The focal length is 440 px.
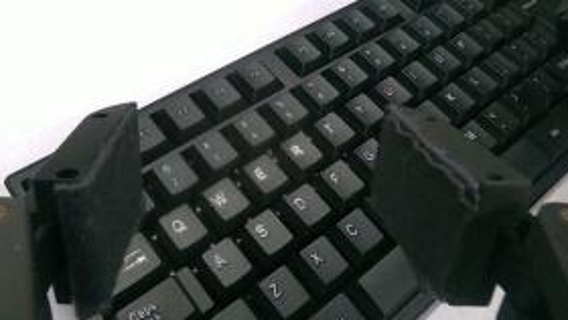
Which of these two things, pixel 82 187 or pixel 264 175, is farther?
pixel 264 175

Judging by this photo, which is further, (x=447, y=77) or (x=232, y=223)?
(x=447, y=77)

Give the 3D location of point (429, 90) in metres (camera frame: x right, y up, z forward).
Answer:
(0.065, 0.032, 0.212)

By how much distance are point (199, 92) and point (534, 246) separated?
13.7cm

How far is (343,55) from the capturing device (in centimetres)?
21.4

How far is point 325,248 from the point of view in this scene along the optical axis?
157 millimetres

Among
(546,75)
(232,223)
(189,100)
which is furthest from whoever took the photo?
(546,75)

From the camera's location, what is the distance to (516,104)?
0.22 m

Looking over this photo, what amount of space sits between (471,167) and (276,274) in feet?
0.27

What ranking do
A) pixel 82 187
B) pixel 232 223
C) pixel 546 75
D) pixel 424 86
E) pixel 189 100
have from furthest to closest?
pixel 546 75, pixel 424 86, pixel 189 100, pixel 232 223, pixel 82 187

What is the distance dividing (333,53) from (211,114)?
0.225 feet

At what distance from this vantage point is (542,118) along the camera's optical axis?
0.727 feet

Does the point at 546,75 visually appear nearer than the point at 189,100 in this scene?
No

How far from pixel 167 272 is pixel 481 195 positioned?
10.2 cm

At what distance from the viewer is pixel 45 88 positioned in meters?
0.19

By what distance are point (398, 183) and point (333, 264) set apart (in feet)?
0.19

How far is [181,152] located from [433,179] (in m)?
0.10

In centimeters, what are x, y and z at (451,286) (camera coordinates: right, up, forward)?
(3.2, -2.4, 8.8)

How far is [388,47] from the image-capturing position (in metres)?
0.22

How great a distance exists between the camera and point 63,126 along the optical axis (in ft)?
0.60

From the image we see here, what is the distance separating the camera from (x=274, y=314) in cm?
14.2

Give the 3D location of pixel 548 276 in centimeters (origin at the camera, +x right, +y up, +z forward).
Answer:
(4.0, -1.8, 7.2)

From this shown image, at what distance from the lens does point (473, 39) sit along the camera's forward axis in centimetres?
23.9
